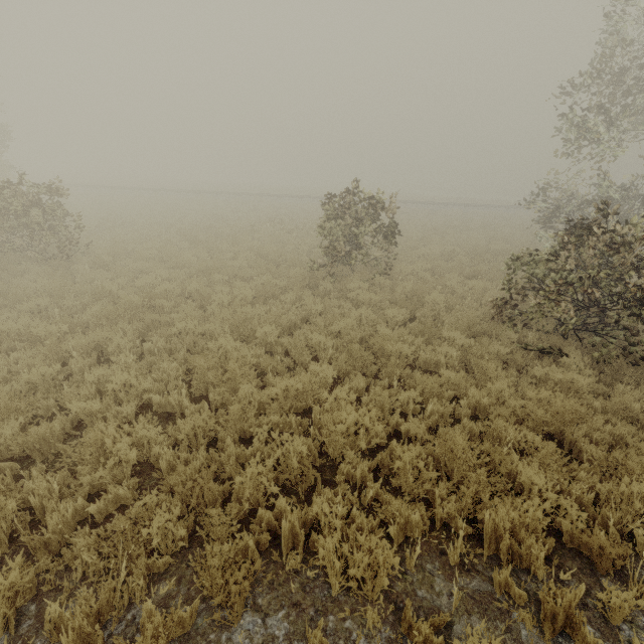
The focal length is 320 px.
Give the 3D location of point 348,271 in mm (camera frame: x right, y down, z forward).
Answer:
(939, -1789, 11336)

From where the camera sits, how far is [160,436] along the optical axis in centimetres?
459

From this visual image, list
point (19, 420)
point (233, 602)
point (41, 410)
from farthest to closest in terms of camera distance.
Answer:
point (41, 410)
point (19, 420)
point (233, 602)

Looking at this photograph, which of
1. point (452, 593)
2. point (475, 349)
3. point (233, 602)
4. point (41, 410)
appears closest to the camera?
point (233, 602)

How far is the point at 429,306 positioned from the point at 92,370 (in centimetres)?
772

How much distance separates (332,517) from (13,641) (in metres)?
2.86

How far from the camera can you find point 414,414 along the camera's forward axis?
5.58 metres

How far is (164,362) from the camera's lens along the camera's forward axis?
19.5ft

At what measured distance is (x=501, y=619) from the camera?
2930mm

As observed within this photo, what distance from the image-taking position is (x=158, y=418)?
5230 millimetres

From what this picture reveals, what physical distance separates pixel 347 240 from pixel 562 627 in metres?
9.47

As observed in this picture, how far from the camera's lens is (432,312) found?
8.64 m

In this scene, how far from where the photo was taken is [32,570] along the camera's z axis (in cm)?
291

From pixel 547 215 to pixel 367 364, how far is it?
11.4 meters

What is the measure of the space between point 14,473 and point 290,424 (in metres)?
3.63

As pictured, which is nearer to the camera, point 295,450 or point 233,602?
point 233,602

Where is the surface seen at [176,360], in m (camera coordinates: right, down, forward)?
(-2.81, 0.75, 6.21)

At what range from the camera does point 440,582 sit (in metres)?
3.23

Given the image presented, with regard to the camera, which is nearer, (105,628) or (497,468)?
(105,628)

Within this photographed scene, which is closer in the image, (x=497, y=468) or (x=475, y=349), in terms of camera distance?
(x=497, y=468)

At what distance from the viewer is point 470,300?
1009 cm

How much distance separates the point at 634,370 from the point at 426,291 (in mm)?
5130
